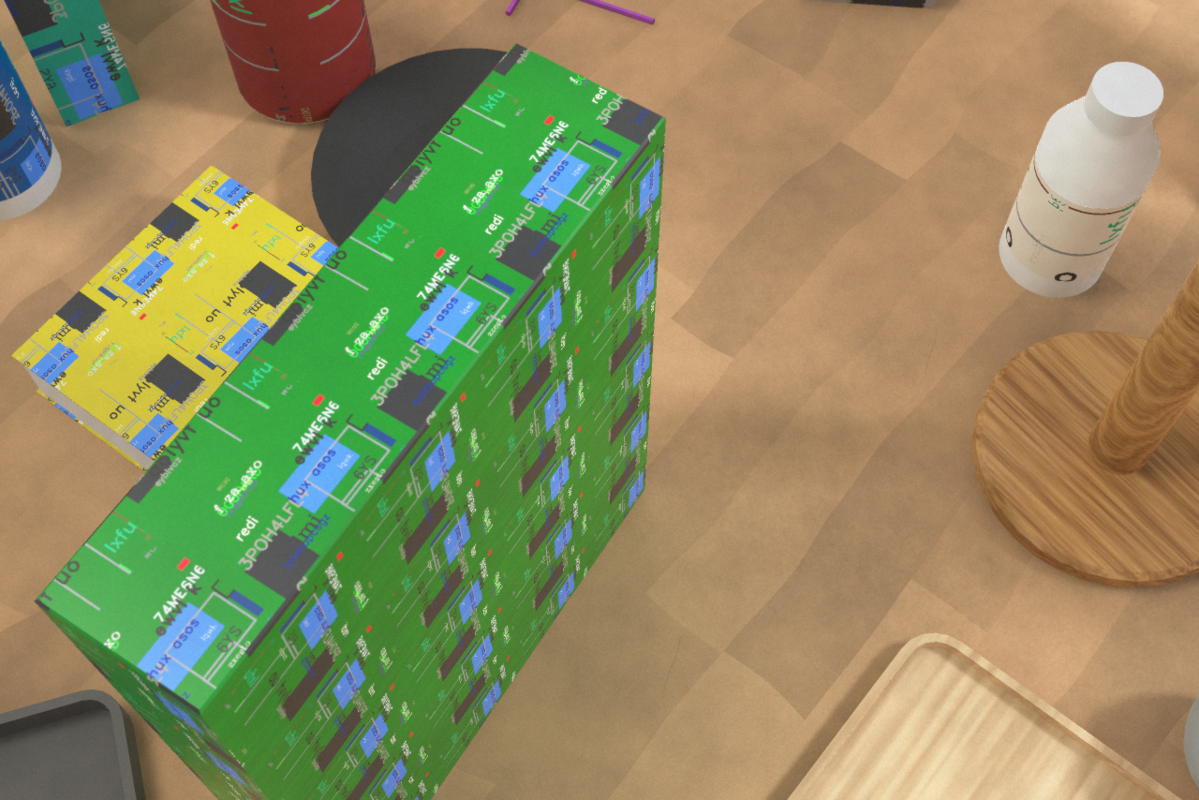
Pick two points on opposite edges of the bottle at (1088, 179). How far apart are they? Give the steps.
True size ≈ 5.1 cm
Endpoints: (1035, 153), (1137, 204)
Size in pixels = √((1137 - 1035)² + (204 - 153)²) = 114 px
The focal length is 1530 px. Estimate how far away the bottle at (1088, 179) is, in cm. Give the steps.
Distance from the camera = focal length × true size / size in pixels = 1530 × 5.1 / 114 = 68.4 cm
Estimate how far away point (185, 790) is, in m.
0.64
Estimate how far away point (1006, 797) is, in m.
0.63
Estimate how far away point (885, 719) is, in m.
0.65
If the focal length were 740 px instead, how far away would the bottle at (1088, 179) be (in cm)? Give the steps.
Distance from the camera = focal length × true size / size in pixels = 740 × 5.1 / 114 = 33.1 cm
